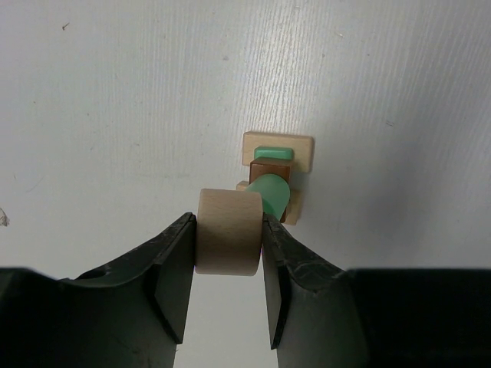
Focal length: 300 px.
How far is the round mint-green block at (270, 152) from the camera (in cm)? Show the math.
Physical span ≈ 3.2 cm
Endpoints: (254, 152), (292, 153)
Span in pixels = √((292 − 254)² + (153 − 152)²) = 38 px
Depth = focal length × physical span / span in pixels = 300 × 3.2 / 38 = 25.3 cm
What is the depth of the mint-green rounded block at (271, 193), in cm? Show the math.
Physical span ≈ 2.8 cm
Endpoints: (256, 178), (285, 207)
Span in pixels = √((285 − 256)² + (207 − 178)²) = 41 px
Depth = focal length × physical span / span in pixels = 300 × 2.8 / 41 = 20.5 cm
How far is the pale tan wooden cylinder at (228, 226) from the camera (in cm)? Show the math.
Physical span ≈ 3.9 cm
Endpoints: (226, 274), (231, 190)
Span in pixels = √((231 − 226)² + (274 − 190)²) = 84 px
Depth = focal length × physical span / span in pixels = 300 × 3.9 / 84 = 13.9 cm
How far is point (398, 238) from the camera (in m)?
0.265
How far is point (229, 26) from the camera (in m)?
0.263
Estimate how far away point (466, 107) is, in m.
0.228
